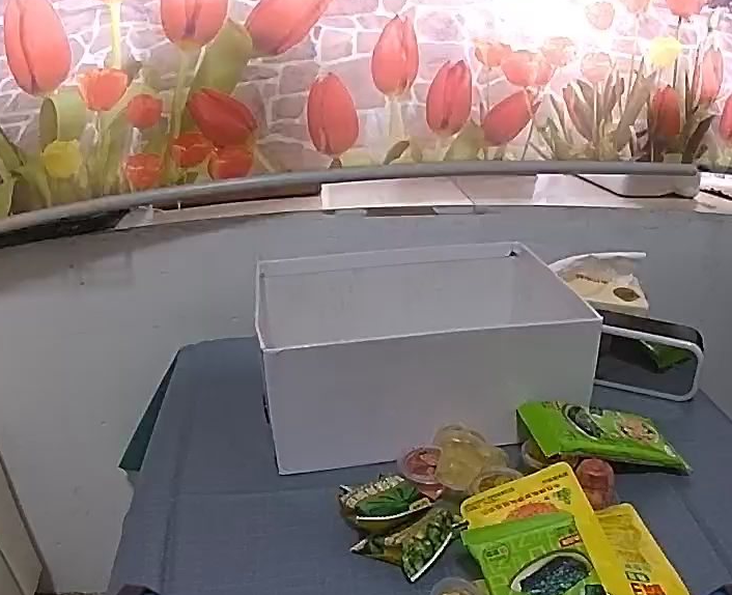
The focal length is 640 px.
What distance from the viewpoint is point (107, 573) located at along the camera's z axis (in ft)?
3.33

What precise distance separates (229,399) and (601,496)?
0.38 m

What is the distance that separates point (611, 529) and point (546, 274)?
0.921 ft

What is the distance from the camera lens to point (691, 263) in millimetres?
880

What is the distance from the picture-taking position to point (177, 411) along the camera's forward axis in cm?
62.6

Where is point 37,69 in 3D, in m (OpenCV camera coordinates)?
(-0.397, -0.287, 0.664)

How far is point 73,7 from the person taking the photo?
643mm

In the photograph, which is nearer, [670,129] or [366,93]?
[366,93]

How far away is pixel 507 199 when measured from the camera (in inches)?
34.01

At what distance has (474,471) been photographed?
1.533 feet

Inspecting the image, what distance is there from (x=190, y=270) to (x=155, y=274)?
49 mm

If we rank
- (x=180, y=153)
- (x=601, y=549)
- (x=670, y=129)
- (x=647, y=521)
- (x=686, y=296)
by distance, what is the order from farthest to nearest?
1. (x=686, y=296)
2. (x=670, y=129)
3. (x=180, y=153)
4. (x=647, y=521)
5. (x=601, y=549)

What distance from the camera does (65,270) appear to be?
80.7 centimetres

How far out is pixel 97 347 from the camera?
0.85m

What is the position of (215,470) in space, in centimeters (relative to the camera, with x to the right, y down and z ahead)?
(-13.5, 14.8, 53.7)

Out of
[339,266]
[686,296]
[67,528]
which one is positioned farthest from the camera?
[67,528]

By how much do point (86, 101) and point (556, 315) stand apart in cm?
59.2

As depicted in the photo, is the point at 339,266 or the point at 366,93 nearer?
the point at 339,266

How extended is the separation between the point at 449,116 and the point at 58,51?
19.27 inches

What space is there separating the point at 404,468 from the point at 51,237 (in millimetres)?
588

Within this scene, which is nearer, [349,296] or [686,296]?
[349,296]

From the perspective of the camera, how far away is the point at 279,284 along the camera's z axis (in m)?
0.68

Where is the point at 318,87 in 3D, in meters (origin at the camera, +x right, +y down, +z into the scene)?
(-0.060, -0.254, 0.739)
